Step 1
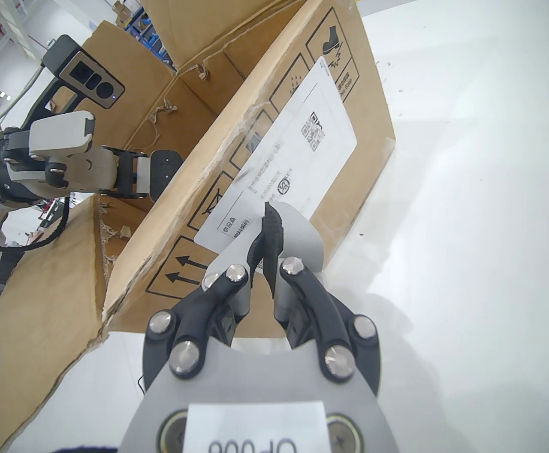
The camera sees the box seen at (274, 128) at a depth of 11.9 centimetres.
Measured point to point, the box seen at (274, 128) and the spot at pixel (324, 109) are 4.4 centimetres apart.
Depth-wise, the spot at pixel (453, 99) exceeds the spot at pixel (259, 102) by 8.3 centimetres.
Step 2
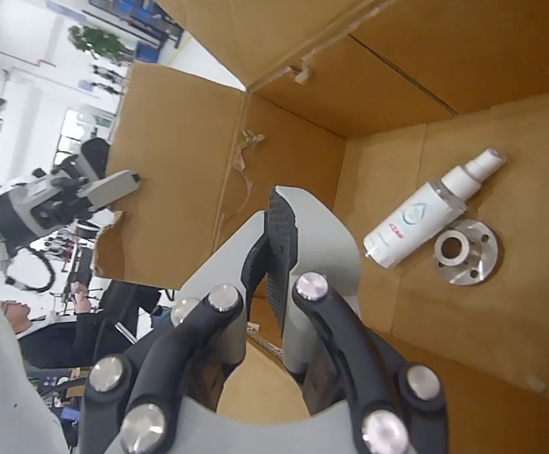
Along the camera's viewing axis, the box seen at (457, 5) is 17.7 centimetres out.
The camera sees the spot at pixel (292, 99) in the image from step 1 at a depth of 11.9 centimetres.
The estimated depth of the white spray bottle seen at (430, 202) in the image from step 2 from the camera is 26.8 centimetres.
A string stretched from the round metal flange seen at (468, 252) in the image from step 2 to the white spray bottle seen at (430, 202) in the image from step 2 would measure 5.0 centimetres.
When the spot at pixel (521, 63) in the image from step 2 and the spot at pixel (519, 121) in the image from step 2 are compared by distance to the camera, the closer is the spot at pixel (521, 63) in the image from step 2.
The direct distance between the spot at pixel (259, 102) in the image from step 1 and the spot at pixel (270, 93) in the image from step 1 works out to 1.0 centimetres.
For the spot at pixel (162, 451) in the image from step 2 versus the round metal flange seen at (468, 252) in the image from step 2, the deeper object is the round metal flange seen at (468, 252) in the image from step 2.
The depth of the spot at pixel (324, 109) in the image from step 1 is 13.6 centimetres.
